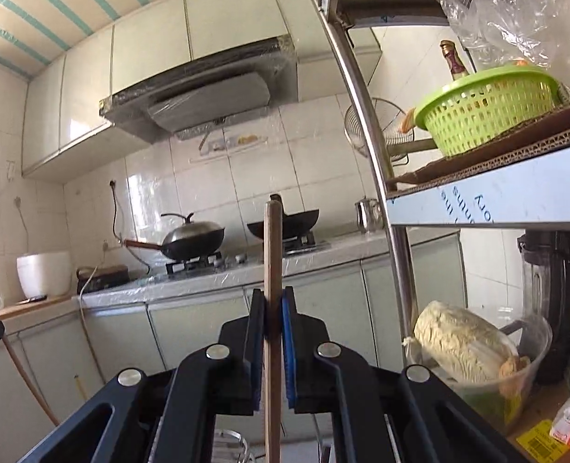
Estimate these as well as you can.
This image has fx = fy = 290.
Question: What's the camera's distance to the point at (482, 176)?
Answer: 17.3 centimetres

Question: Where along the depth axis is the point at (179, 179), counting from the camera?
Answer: 150.7 centimetres

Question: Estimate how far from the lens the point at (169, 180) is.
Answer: 151.1 centimetres

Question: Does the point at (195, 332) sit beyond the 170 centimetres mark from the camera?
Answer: No

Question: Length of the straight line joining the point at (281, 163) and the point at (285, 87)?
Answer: 40.7 centimetres

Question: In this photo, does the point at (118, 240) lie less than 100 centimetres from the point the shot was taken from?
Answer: No

